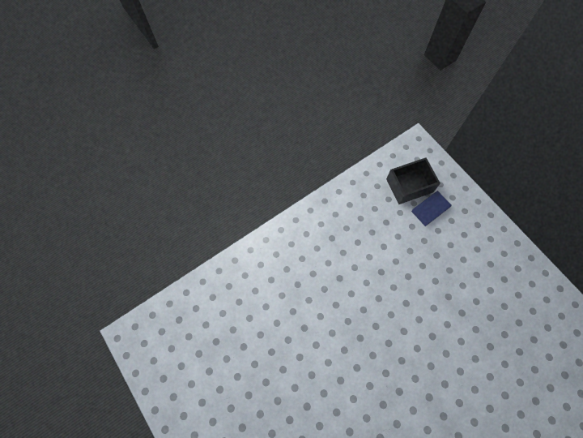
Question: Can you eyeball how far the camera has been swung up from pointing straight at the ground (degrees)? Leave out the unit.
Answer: 21

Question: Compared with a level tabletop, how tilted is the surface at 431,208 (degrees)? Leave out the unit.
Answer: 0

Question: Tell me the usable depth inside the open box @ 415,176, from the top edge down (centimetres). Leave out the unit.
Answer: 5

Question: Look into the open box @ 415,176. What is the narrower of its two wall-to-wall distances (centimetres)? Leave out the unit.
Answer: 7

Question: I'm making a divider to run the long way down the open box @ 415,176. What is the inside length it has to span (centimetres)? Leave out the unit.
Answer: 9

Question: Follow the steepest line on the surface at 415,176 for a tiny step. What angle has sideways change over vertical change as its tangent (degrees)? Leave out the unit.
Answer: 90

